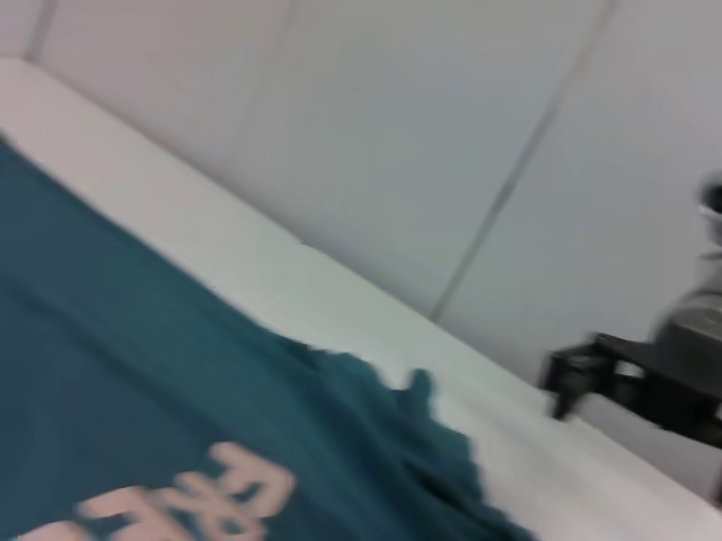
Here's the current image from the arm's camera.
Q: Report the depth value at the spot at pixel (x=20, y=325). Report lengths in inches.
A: 15.6 in
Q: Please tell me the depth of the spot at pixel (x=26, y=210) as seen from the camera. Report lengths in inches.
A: 21.8 in
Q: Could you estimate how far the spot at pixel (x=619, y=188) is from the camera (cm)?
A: 81.9 cm
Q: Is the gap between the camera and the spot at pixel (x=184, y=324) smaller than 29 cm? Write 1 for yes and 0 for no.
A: 0
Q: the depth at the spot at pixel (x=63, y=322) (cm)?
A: 42.2 cm
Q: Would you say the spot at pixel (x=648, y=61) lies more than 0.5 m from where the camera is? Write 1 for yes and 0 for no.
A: 1
